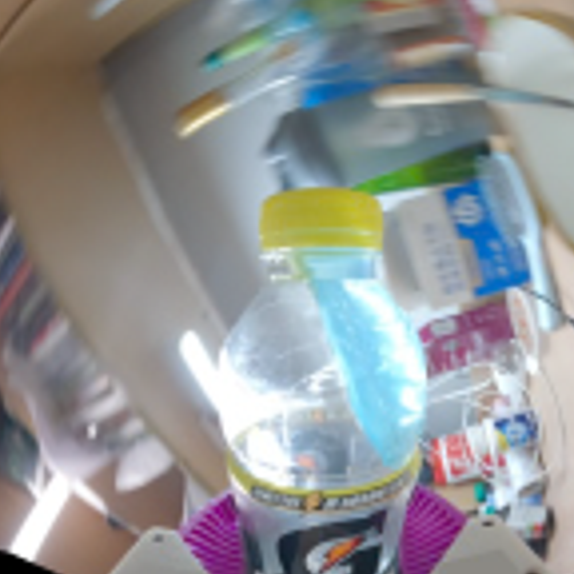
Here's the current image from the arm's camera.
Where along the depth axis is the spot at 320,468, counting from the camera? Roughly is fine. Answer in a sentence. -> In this image, the depth of the spot at 320,468 is roughly 8cm.
How far from the camera would you say the spot at 528,189 is? Roughly is fine. Answer in a sentence. -> The camera's distance to the spot at 528,189 comes out to 25cm.
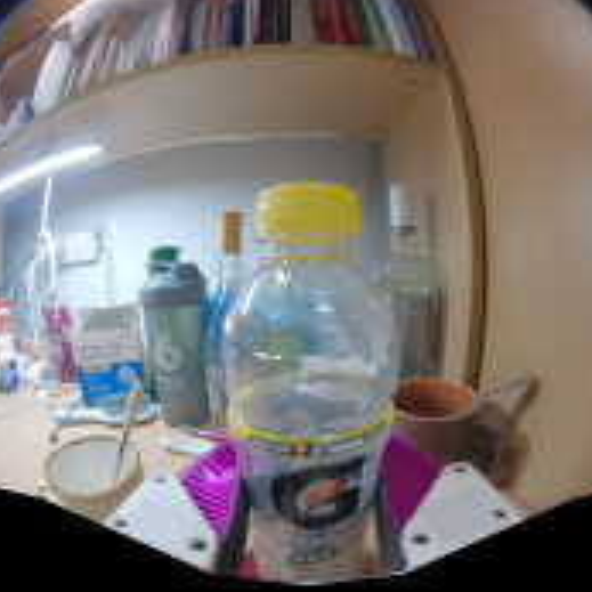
Where along the depth axis is the spot at 456,535, counting from the camera? Roughly is fine. Answer in a sentence. -> In this image, the depth of the spot at 456,535 is roughly 5cm.
How far from the camera would you say the bottle at pixel 306,378 is? Roughly is fine. Answer in a sentence. -> The camera's distance to the bottle at pixel 306,378 comes out to 8cm.
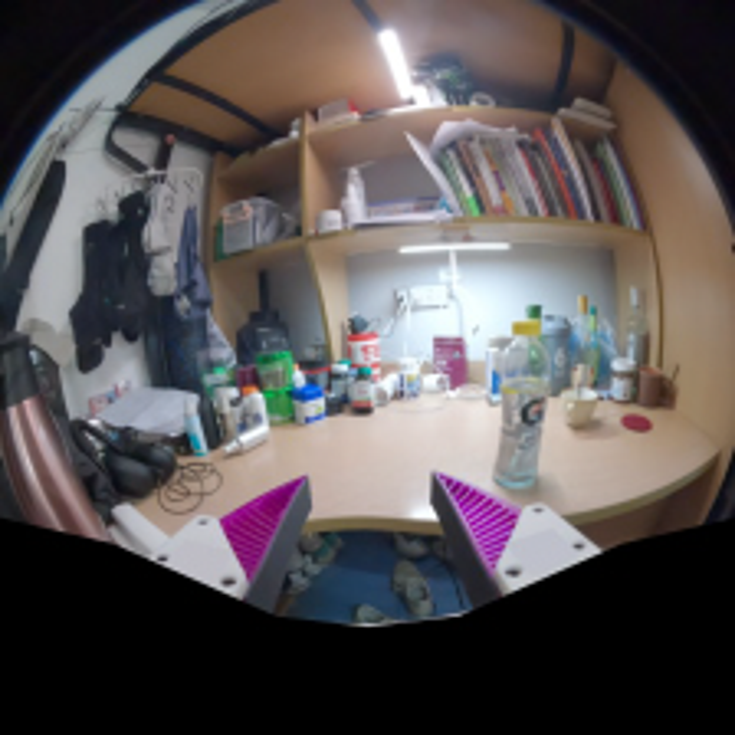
Where along the depth axis is the desk at pixel 395,470, counting from the camera? Roughly is fine. Answer in a sentence. -> In this image, the depth of the desk at pixel 395,470 is roughly 44cm.
How far from the camera would you say the spot at 336,395 is? Roughly is fine. Answer in a sentence. -> The camera's distance to the spot at 336,395 comes out to 77cm.
